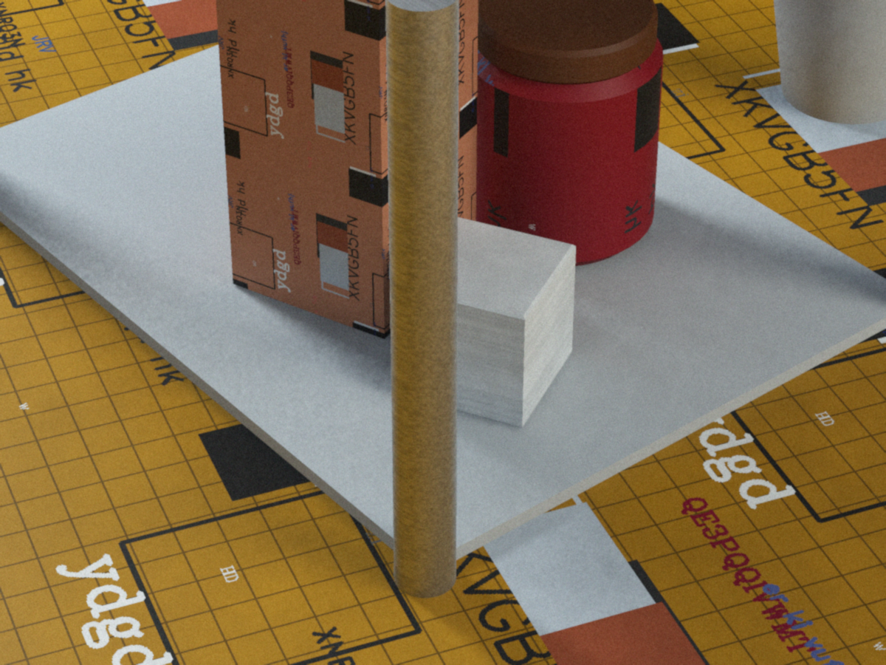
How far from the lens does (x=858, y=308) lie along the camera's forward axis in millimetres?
987

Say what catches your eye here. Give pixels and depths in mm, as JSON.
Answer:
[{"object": "block", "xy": [511, 319], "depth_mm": 898}]

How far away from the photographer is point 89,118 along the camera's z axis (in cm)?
110.3

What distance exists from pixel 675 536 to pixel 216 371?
0.628 feet

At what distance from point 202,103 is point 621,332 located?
247 mm

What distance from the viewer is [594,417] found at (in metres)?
0.931

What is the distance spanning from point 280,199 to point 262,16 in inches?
3.09

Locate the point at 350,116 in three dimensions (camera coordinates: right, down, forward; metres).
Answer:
(-0.034, -0.079, 0.918)

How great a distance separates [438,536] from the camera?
2.771 ft

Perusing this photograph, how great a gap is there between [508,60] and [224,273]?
0.147 meters

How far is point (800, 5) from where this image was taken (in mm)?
1078

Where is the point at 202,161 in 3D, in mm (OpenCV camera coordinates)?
(-103, -74, 1074)

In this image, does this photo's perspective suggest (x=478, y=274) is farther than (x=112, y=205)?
No

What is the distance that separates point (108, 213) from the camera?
1.042m

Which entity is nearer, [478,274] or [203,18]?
[478,274]

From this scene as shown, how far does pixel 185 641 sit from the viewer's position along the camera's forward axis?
0.842 m

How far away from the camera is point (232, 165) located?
964 millimetres
